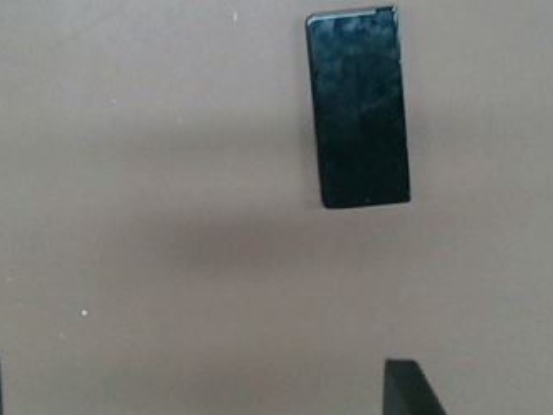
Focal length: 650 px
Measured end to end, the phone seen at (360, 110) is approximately 15.6 centimeters.
